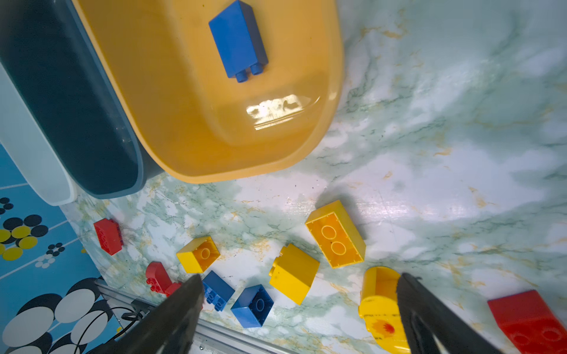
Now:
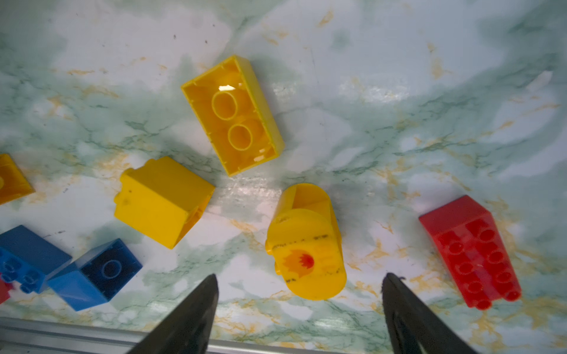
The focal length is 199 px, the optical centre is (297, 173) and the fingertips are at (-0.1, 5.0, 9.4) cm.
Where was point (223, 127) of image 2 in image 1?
[328, 242]
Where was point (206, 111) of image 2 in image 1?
[318, 234]
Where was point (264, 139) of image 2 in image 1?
[353, 251]
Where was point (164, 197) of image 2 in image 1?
[296, 278]
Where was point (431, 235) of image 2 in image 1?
[497, 323]
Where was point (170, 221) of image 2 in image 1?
[299, 291]
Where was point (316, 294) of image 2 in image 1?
[397, 352]
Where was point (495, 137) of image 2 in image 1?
[553, 249]
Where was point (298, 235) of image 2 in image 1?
[381, 311]
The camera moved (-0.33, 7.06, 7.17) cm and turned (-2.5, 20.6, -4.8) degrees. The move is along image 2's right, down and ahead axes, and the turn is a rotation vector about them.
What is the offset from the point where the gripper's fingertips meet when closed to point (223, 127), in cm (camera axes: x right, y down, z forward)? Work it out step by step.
Same point in image 1: (328, 242)
Lens distortion: small, but non-square pixels can throw off triangulation
Depth ≈ 10.4 cm
Right of the camera = (x − centre x) × depth / focal length = (223 − 297) × 10.4 / 199 = -3.9 cm
Down from the camera = (y − centre y) × depth / focal length = (127 − 173) × 10.4 / 199 = -2.4 cm
Offset = (right, down, depth) − fingertips = (-3.9, -2.4, 10.4) − (-0.1, 5.0, 9.4) = (-3.8, -7.4, 1.0) cm
Between the fingers? no
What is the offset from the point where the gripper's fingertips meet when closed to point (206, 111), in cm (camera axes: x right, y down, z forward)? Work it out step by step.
Same point in image 1: (318, 234)
Lens distortion: small, but non-square pixels can throw off triangulation
Depth ≈ 10.0 cm
Right of the camera ≈ -4.6 cm
Down from the camera ≈ -2.9 cm
Offset = (right, down, depth) − fingertips = (-4.6, -2.9, 10.0) − (-0.1, 5.0, 9.4) = (-4.5, -7.9, 0.6) cm
Between the fingers? no
